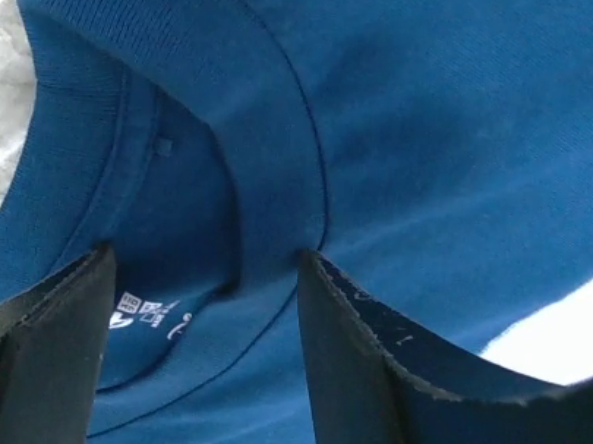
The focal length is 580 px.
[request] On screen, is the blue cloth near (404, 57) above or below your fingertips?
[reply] above
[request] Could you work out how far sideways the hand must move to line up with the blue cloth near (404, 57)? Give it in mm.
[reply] right 46 millimetres
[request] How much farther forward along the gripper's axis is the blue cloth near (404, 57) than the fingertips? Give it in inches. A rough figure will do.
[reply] approx. 1 inch
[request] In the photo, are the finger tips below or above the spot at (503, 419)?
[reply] above
